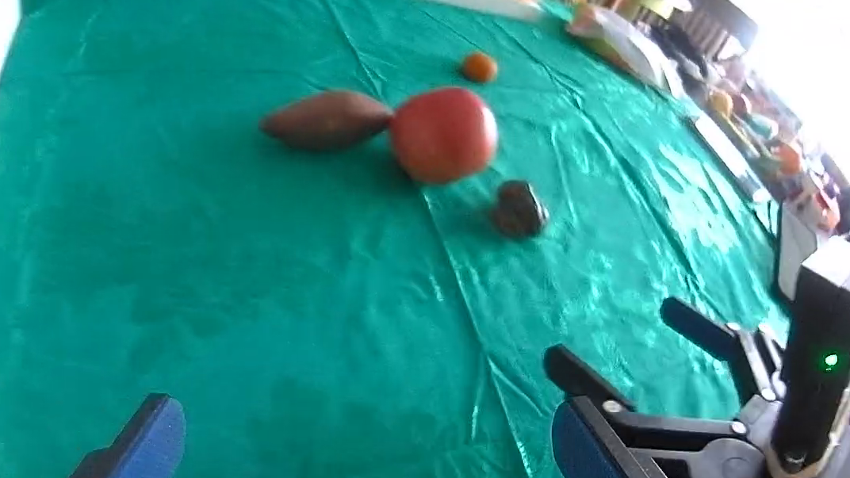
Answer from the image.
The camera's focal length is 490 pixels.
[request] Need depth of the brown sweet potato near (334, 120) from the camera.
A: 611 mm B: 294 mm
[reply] B
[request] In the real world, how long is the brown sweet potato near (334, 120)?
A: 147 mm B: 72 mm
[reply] B
